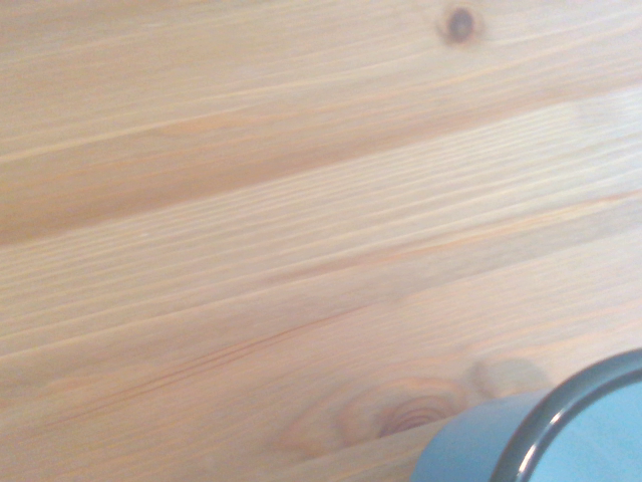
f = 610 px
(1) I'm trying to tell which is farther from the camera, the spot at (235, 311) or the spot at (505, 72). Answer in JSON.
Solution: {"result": "spot at (505, 72)"}
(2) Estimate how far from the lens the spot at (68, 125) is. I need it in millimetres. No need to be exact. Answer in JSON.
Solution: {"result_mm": 244}
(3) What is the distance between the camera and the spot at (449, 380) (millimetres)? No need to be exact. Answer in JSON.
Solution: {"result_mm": 223}
